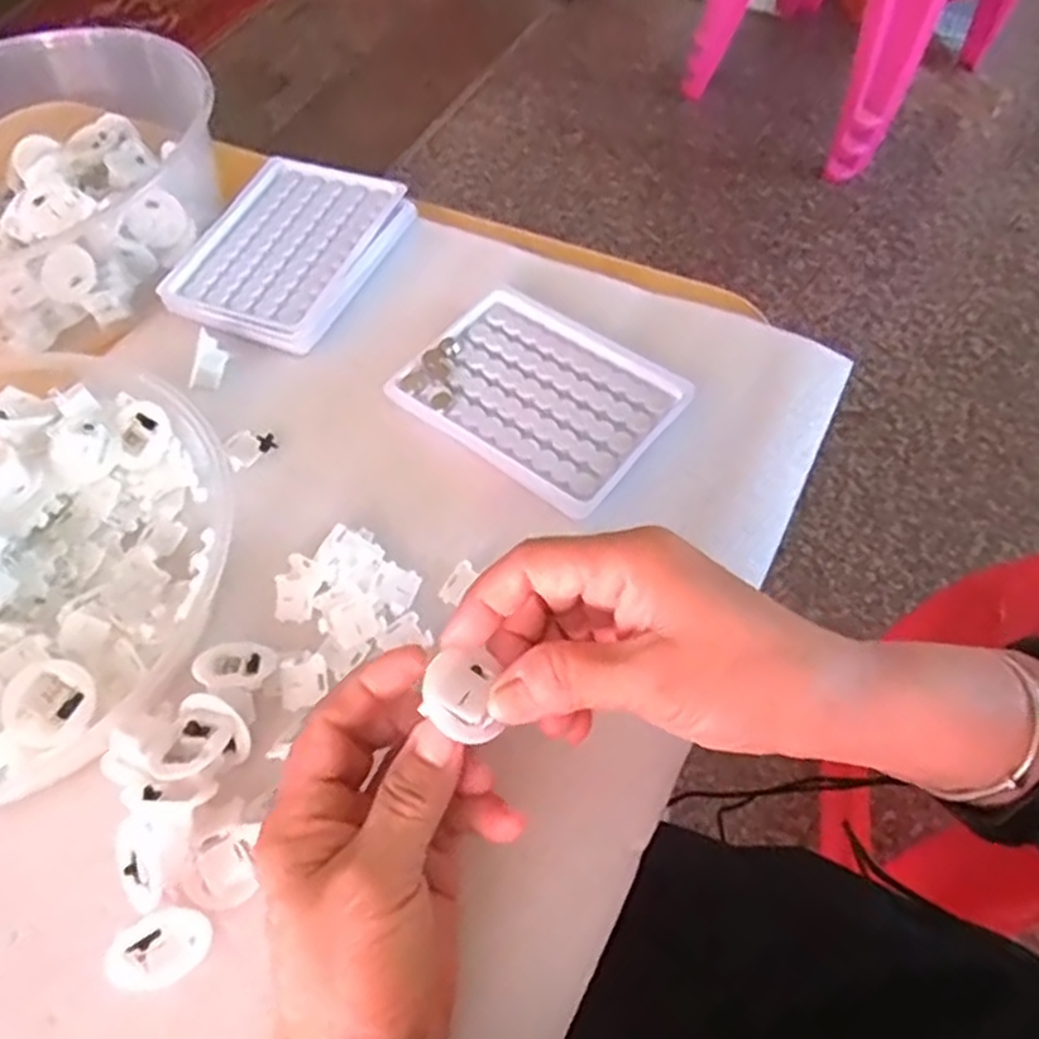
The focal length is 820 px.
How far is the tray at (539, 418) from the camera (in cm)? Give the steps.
Opposite edges: (448, 329), (640, 457)
Actual span: about 11.8 cm
Span in the image = sqrt((640 - 448)^2 + (457 - 329)^2) = 231 px
Depth = focal length * actual span / span in the image = 820 * 11.8 / 231 = 41.9 cm
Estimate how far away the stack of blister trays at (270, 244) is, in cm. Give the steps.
Opposite edges: (157, 293), (415, 212)
Actual span: about 15.7 cm
Span in the image = sqrt((415 - 157)^2 + (293 - 212)^2) = 270 px
Depth = focal length * actual span / span in the image = 820 * 15.7 / 270 = 47.7 cm
